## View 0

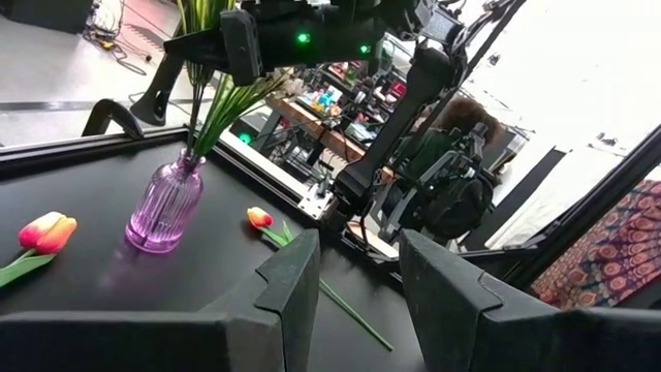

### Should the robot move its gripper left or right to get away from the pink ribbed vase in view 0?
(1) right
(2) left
1

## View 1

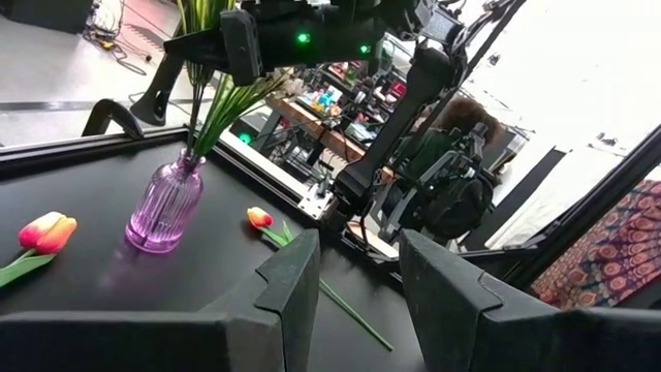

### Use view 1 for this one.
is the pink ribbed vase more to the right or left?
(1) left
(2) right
1

